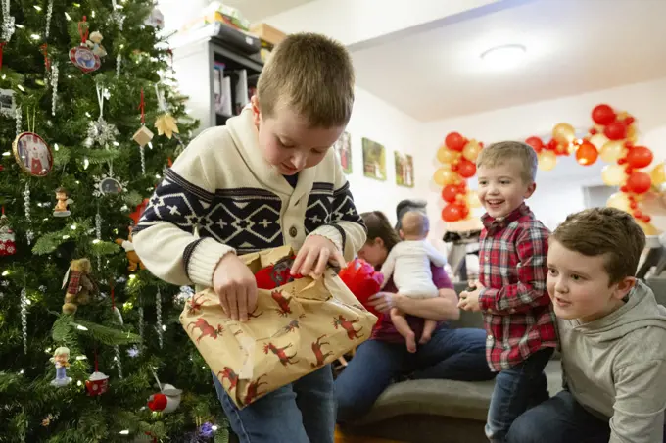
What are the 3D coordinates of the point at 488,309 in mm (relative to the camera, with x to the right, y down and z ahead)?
(493, 279, 1631)

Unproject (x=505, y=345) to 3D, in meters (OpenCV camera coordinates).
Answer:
(0.55, 0.39, 1.63)

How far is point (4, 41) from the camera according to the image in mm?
1829

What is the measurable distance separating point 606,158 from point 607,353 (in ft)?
15.6

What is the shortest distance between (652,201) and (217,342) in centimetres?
560

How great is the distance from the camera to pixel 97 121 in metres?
1.99

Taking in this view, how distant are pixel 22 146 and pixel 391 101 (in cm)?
512

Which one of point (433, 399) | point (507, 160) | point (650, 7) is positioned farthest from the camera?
point (650, 7)

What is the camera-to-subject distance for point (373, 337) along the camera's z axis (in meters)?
2.35

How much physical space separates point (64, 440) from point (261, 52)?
260 centimetres

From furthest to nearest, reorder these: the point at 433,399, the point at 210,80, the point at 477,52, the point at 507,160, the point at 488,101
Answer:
the point at 488,101
the point at 477,52
the point at 210,80
the point at 433,399
the point at 507,160

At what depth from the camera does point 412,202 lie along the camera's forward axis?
10.1ft

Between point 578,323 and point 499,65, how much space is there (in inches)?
170

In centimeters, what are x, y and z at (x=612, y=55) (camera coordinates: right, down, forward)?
(279, -166, 512)

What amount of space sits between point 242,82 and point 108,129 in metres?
1.42

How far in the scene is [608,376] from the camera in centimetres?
136

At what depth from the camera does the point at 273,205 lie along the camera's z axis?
3.24 ft

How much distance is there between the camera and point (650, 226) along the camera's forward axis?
5.05 m

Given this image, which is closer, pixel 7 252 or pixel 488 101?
pixel 7 252

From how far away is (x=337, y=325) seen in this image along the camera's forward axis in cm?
88

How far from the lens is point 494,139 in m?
6.76

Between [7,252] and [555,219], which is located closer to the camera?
[7,252]
